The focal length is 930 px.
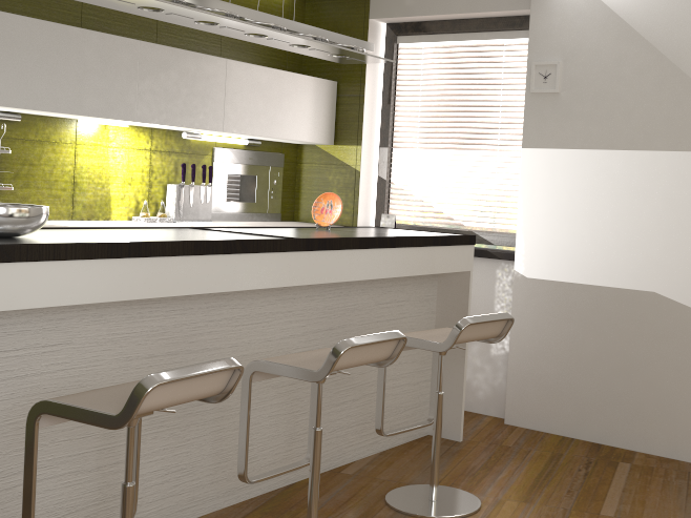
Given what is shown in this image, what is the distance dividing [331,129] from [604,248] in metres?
2.13

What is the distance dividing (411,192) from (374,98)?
69cm

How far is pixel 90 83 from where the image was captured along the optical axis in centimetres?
476

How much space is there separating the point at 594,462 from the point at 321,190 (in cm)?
269

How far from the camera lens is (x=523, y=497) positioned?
4216 mm

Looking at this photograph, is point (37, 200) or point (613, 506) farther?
point (37, 200)

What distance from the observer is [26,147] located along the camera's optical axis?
193 inches

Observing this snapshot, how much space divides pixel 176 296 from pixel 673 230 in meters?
2.72

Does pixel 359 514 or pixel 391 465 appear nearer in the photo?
pixel 359 514

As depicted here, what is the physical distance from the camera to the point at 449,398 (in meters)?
5.13

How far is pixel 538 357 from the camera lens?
539cm

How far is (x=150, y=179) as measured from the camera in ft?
18.2

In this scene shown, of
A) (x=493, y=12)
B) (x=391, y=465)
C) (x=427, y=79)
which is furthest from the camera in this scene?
(x=427, y=79)

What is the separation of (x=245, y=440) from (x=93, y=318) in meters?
0.68

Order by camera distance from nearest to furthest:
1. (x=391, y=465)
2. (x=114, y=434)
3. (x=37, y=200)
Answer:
(x=114, y=434), (x=391, y=465), (x=37, y=200)

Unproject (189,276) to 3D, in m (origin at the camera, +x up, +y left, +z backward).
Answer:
(-0.06, 0.55, -3.39)

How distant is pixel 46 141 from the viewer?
16.4 ft

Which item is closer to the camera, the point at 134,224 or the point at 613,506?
the point at 613,506

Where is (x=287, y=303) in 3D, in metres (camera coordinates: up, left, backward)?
(-0.19, 0.25, -4.15)

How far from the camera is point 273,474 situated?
3.47 metres

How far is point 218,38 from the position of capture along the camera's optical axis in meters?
5.88

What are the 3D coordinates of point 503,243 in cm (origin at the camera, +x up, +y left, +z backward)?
(10, -99, -580)

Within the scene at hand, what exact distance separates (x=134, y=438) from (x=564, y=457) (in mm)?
2834
